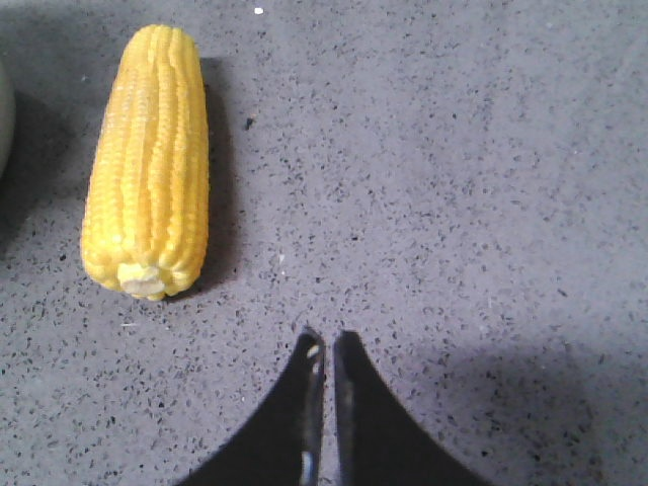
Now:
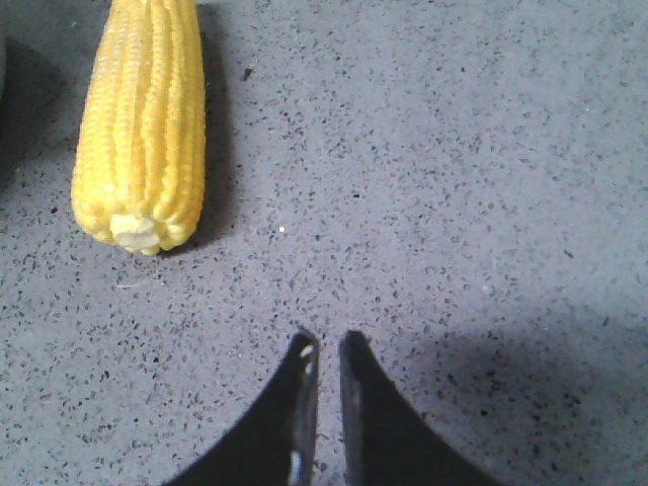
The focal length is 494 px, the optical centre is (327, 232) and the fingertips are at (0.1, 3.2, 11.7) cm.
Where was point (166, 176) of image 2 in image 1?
[171, 225]
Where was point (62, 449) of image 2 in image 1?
out of view
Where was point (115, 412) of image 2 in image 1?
[121, 458]
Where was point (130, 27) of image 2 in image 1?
[137, 85]
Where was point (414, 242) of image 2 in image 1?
[412, 283]
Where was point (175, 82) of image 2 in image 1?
[180, 135]
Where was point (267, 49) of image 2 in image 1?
[268, 99]
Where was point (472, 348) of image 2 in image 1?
[471, 389]
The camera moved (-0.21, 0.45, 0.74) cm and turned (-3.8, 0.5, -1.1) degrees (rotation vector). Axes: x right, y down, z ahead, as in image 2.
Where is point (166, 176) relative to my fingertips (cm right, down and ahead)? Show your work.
In image 1: (171, 225)
Lens distortion: small
With the camera's turn undone = (171, 225) rotated by (3.8, -0.5, 1.1) degrees = (166, 189)
Disparity in y = 189 − 176 = 13 px
Pixels from centre = 189 − 232 = -43 px
Depth = (focal length × move down − pixels from centre × move ahead) / disparity = (494 × 0.45 − (-43) × 0.74) / 13 = (222.3 − (-31.82)) / 13 = 254.12 / 13 = 19.5 cm
Right of the camera = (x − centre x) × depth / focal length = (166 − 327) × 19.5 / 494 = -6.4 cm
Down from the camera = (y − centre y) × depth / focal length = (176 − 232) × 19.5 / 494 = -2.2 cm
From the fingertips = (right, down, depth) − fingertips = (-6.4, -2.2, 19.5) − (0.1, 3.2, 11.7) = (-6.5, -5.4, 7.8) cm
Between the fingers? no
